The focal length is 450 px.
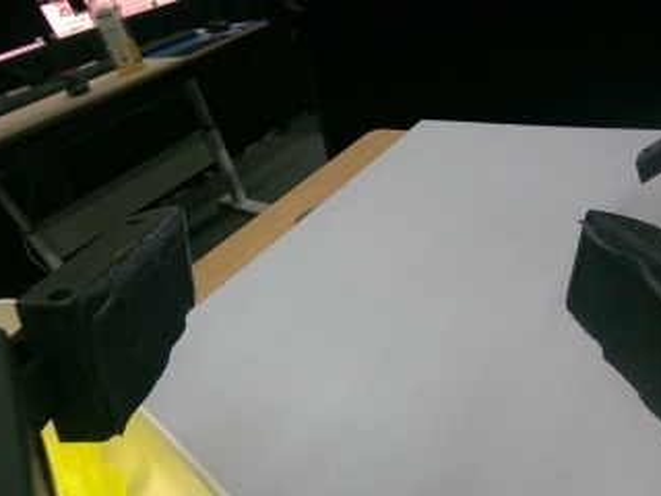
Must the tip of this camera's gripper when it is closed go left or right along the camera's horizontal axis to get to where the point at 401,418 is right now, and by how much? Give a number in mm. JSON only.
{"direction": "right", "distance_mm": 32}

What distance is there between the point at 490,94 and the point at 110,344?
1069 millimetres

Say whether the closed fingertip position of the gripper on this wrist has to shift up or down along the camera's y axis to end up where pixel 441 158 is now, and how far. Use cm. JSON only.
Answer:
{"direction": "up", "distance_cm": 11.7}

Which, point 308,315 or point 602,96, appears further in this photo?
point 602,96

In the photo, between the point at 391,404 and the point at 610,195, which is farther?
the point at 610,195

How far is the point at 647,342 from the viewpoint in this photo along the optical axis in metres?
0.072

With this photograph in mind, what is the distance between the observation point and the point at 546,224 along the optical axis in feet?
1.349

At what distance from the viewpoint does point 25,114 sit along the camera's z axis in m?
1.147

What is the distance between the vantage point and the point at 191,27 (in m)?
1.742

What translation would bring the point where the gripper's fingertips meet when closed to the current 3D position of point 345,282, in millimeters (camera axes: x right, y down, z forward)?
(0, 30, 309)

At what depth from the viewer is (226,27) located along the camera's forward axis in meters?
1.517

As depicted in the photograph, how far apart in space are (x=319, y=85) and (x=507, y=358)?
1.397 meters

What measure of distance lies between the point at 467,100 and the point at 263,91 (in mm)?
1691

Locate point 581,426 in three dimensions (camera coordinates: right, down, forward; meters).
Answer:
(0.148, 0.105, 0.256)

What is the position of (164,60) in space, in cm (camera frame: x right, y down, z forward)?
(-46.8, -52.8, 128.1)

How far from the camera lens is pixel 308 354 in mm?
360

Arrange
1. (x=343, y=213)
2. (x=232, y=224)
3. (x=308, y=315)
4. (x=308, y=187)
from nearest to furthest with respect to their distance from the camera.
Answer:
(x=308, y=315), (x=343, y=213), (x=308, y=187), (x=232, y=224)

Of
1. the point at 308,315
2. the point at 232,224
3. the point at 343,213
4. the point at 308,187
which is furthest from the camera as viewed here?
the point at 232,224

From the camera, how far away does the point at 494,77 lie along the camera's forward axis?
0.969 metres

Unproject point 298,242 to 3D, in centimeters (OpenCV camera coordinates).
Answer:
(-3.4, -0.6, 49.4)

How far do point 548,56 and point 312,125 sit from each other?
6.351ft

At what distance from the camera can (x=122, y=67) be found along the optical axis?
1.255 m

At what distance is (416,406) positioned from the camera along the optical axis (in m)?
0.297

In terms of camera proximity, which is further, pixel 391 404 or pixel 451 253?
pixel 451 253

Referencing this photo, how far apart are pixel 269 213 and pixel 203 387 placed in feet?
0.940

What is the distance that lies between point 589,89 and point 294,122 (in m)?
2.115

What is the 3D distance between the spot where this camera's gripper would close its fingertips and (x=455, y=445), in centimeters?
20.6
